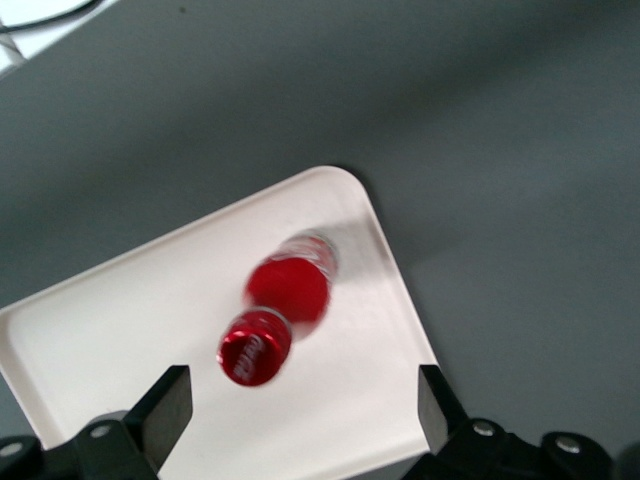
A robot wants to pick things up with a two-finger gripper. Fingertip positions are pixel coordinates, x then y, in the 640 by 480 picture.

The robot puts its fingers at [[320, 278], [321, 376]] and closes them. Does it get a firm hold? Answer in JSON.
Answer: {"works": false, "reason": "slips"}

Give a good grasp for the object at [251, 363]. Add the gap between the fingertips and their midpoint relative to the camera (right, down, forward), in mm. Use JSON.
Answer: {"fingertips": [[219, 303], [312, 354]], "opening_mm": 51, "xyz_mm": [-28, 42, 185]}

